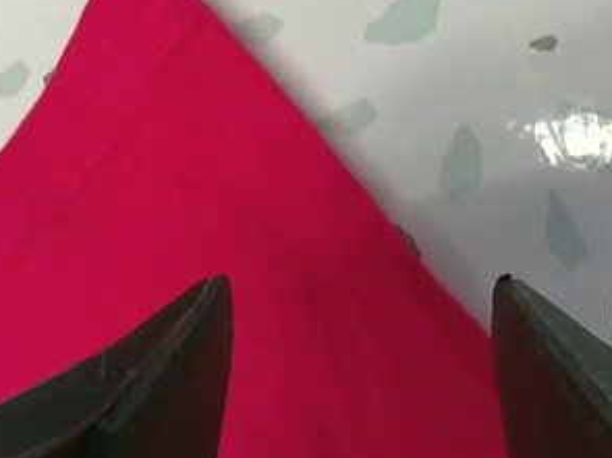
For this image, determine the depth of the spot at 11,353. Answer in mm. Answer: 216
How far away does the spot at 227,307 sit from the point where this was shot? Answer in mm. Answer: 145
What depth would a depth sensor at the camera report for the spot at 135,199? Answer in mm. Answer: 196
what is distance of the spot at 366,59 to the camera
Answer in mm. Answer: 172
